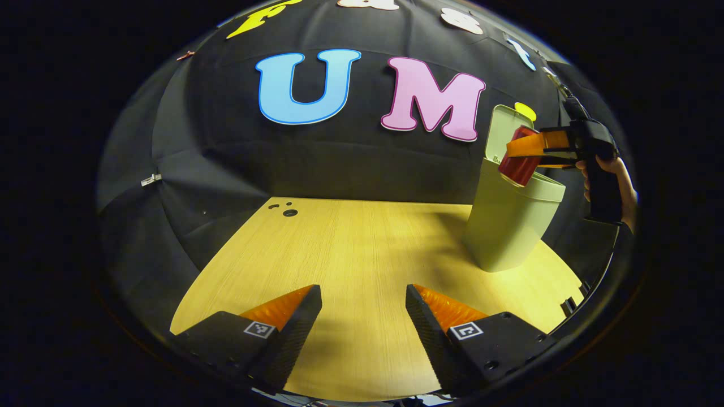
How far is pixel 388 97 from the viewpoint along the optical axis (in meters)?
0.450

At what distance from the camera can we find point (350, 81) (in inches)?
16.33

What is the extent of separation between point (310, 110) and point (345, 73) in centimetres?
17.3

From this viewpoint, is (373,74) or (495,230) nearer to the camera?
(495,230)

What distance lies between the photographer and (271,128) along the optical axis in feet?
1.582

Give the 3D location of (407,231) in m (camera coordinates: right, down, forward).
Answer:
(0.142, 0.083, 0.552)

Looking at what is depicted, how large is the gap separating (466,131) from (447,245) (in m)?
0.437

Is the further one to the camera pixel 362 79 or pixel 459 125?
pixel 459 125

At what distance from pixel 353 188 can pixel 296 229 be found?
268 mm

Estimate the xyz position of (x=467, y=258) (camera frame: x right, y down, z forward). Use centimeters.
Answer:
(29.7, 16.2, 43.3)

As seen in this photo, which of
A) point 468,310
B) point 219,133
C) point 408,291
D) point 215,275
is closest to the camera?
point 468,310

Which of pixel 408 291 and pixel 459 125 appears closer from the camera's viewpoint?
pixel 408 291

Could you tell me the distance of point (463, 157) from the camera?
556 mm

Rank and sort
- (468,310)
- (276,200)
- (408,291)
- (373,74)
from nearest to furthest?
(468,310)
(408,291)
(373,74)
(276,200)

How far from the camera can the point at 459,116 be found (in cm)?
47.0

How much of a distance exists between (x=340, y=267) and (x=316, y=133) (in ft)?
1.478

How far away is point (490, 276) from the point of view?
0.357 meters

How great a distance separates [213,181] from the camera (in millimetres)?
525

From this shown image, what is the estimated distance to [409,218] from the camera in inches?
24.70

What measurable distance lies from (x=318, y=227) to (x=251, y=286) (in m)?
0.287

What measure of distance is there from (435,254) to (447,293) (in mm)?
147

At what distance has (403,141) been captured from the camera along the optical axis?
542 mm

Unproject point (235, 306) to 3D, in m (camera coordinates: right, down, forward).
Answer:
(-0.254, 0.222, 0.243)
